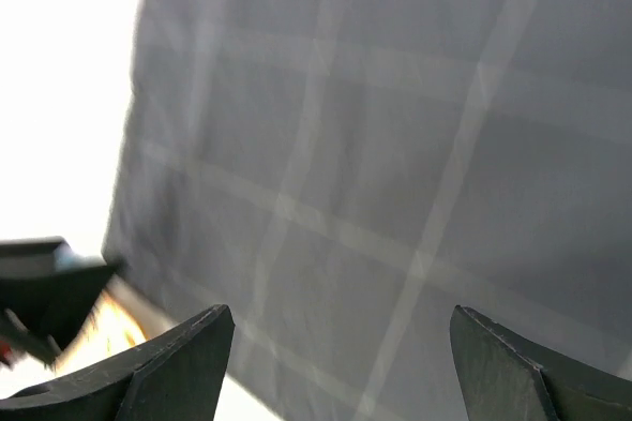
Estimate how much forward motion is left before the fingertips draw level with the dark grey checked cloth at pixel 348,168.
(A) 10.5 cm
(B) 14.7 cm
(A)
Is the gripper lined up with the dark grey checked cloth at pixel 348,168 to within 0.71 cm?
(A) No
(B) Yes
(A)
